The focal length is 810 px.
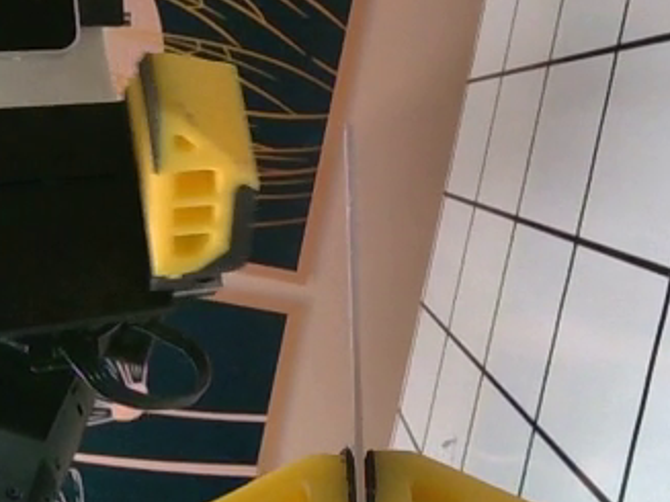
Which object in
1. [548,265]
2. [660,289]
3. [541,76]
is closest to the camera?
[660,289]

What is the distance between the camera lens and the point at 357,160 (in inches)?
30.86

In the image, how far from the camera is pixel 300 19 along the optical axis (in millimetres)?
764

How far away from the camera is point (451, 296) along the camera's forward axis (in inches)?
25.13

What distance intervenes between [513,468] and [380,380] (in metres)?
0.363

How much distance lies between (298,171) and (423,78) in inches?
5.93

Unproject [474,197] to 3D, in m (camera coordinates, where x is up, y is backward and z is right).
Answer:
(0.041, -0.620, 0.107)

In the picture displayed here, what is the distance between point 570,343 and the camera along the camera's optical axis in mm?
403

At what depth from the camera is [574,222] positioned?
42.5 centimetres

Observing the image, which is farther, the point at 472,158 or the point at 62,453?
the point at 472,158

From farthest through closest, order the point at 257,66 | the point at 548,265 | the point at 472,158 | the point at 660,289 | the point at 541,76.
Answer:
the point at 257,66 → the point at 472,158 → the point at 541,76 → the point at 548,265 → the point at 660,289

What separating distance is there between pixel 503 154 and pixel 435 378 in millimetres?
190

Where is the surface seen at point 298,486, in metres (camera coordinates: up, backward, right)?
(-0.024, -0.083, -0.004)

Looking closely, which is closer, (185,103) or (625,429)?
(185,103)

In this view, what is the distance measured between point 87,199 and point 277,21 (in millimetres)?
570

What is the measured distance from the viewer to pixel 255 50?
76.5cm

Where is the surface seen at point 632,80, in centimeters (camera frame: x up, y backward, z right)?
(8.2, -38.3, 14.3)

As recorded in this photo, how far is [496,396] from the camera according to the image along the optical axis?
49.9 cm

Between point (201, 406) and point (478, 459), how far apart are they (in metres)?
0.370

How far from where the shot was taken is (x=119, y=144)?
23.6 centimetres

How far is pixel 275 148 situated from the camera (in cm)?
77.9

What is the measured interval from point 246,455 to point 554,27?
1.690 feet
